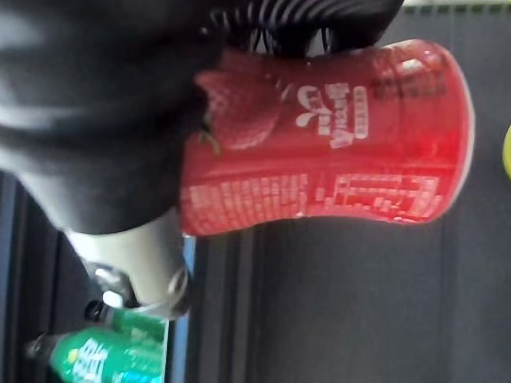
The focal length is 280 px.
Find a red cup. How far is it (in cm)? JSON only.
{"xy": [362, 133], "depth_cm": 7.8}
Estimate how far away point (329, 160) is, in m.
0.079
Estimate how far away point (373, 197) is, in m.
0.089
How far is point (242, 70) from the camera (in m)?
0.076
